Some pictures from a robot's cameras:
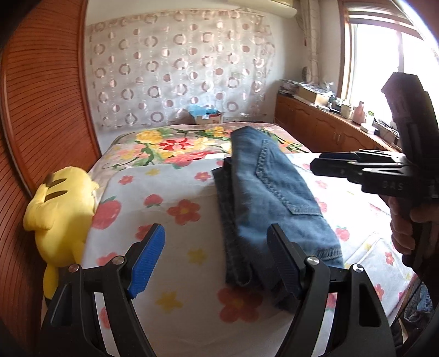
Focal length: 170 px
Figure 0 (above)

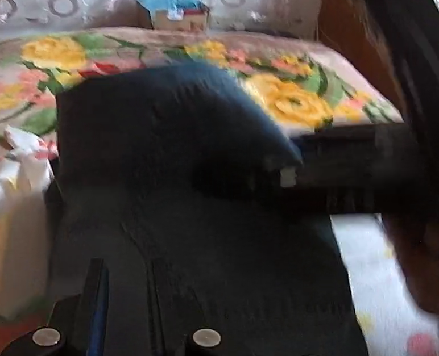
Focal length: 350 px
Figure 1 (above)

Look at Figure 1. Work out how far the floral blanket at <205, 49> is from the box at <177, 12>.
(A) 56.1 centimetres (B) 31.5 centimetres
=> (A)
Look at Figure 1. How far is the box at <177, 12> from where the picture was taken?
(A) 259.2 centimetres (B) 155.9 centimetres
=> (B)
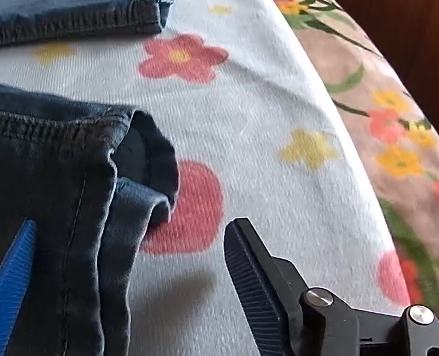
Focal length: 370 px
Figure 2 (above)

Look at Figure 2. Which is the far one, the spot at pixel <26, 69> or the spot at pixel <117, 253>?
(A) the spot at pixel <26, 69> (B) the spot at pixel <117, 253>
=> (A)
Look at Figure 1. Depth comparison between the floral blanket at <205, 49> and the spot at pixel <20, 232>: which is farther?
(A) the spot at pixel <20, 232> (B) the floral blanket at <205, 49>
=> (B)
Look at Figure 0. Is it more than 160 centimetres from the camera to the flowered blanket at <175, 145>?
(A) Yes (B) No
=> (B)
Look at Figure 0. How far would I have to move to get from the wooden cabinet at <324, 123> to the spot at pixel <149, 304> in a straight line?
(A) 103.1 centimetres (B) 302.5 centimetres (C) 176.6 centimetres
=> (C)
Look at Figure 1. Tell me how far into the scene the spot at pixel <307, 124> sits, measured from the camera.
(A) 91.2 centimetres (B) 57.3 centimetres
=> (A)
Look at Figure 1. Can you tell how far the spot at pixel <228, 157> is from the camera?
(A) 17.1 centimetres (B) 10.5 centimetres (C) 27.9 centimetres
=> (A)
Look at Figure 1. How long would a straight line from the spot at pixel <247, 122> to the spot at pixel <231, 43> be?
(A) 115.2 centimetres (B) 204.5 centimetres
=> (A)
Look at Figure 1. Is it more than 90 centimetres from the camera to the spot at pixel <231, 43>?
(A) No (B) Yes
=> (B)
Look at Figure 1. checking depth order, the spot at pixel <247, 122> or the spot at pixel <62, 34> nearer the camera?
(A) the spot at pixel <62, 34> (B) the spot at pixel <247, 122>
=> (B)
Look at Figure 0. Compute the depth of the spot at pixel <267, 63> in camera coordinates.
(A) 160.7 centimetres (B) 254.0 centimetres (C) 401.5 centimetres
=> (A)
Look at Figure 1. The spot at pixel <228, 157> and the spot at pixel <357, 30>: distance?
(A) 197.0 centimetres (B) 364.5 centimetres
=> (A)
